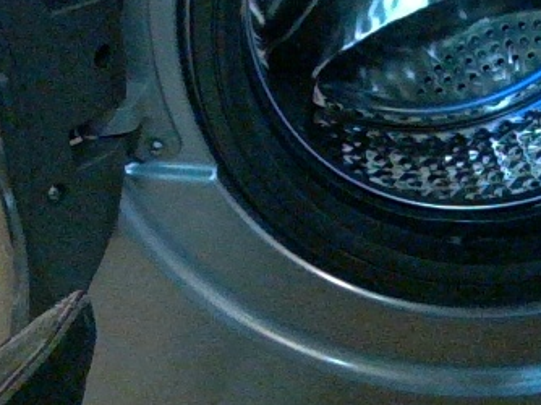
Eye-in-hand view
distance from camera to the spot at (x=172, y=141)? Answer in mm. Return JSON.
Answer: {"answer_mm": 397}
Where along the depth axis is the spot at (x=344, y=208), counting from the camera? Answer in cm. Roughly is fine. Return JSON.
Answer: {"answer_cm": 47}
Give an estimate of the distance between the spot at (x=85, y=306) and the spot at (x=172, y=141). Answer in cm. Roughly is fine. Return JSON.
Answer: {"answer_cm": 31}
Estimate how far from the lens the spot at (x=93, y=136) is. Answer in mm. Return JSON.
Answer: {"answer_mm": 355}
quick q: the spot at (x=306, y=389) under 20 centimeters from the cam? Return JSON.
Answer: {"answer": false}
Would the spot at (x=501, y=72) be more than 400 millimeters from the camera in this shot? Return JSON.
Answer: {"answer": true}
